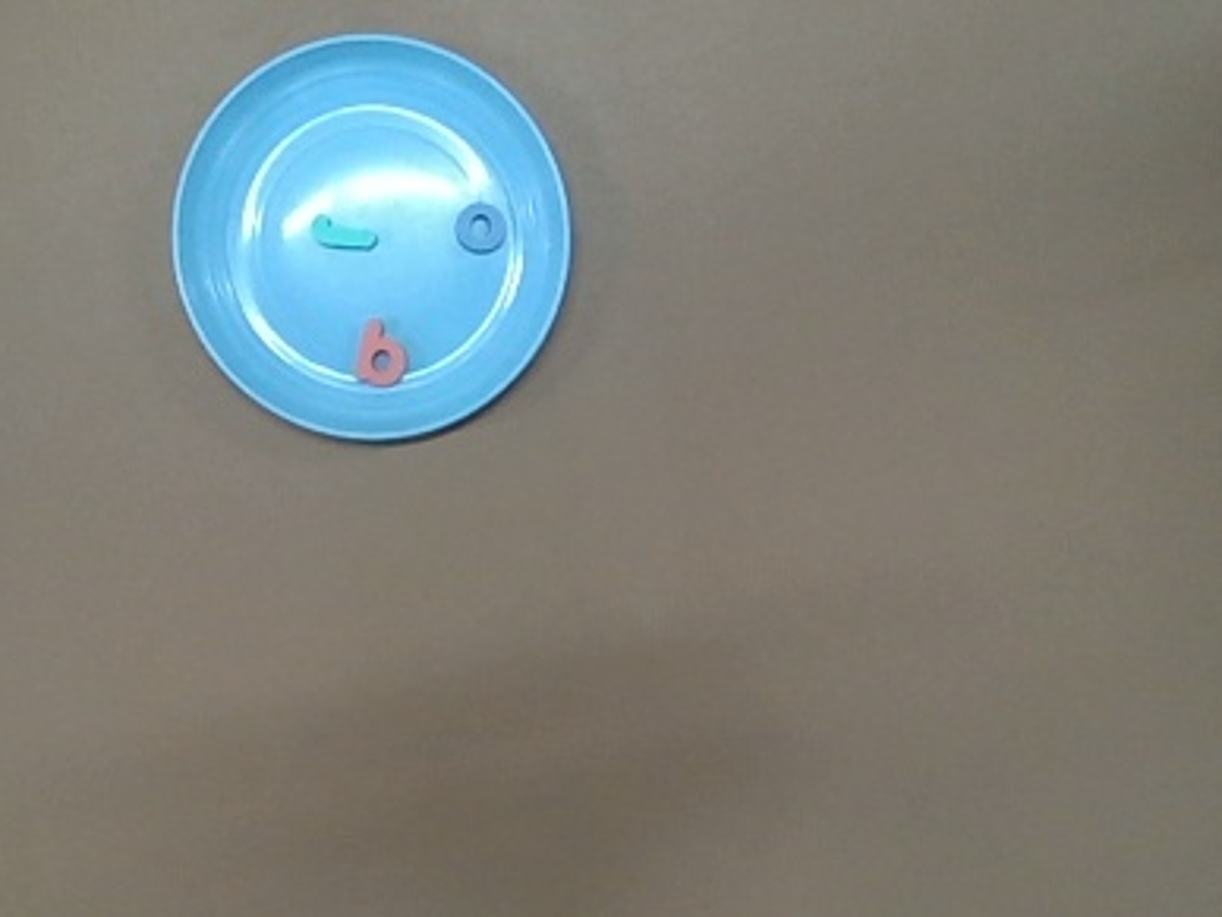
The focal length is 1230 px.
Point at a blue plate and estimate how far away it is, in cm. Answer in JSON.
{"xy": [370, 225], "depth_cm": 62.1}
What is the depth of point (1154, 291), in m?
0.633
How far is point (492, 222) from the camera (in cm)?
62.0
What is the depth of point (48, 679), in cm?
66.1
